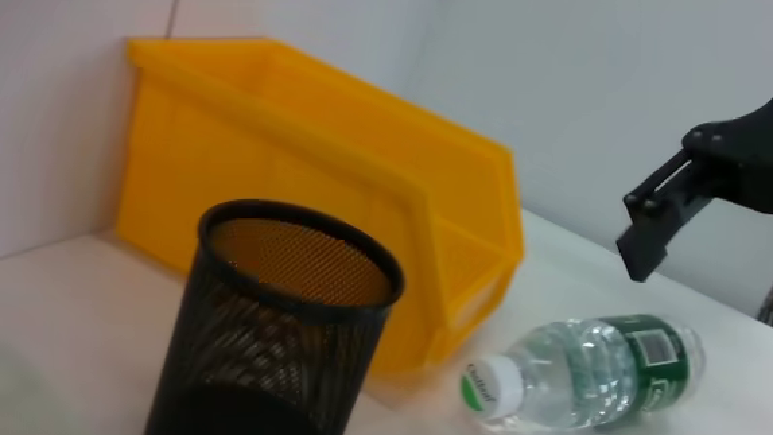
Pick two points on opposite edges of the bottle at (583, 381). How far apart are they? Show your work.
True size ≈ 5.8 cm
Endpoints: (578, 321), (587, 426)
Apparent size = √((587 − 578)² + (426 − 321)²) = 105 px
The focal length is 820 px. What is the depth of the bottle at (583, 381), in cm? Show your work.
Depth = focal length × true size ÷ apparent size = 820 × 5.8 ÷ 105 = 45.3 cm
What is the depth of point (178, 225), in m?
0.46
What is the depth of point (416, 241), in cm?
39.7
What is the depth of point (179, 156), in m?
0.45
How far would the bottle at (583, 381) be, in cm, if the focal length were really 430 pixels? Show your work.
Depth = focal length × true size ÷ apparent size = 430 × 5.8 ÷ 105 = 23.8 cm
